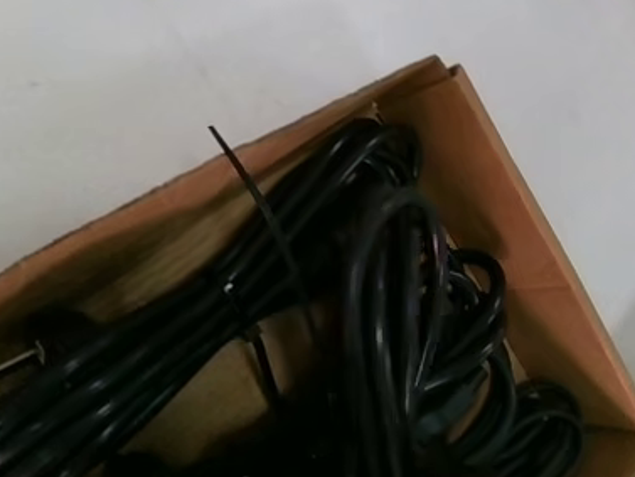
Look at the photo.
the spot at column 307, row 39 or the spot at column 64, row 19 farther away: spot at column 307, row 39
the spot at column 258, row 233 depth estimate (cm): 24
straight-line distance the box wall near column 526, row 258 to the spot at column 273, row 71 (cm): 13
